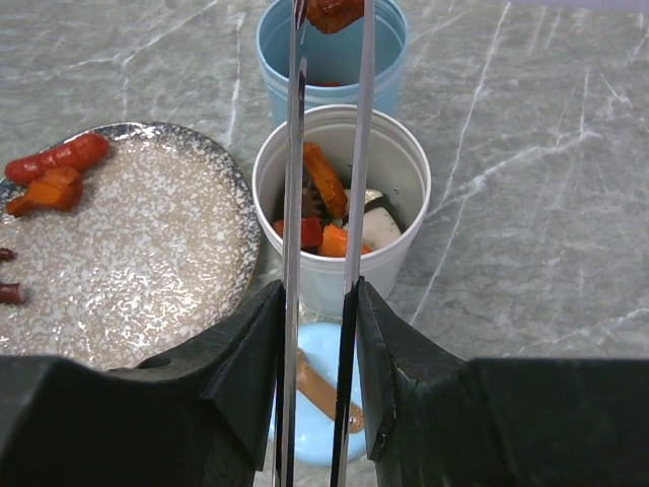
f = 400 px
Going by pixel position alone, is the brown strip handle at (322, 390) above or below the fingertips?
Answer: below
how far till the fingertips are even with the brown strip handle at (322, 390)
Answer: 2.3 cm
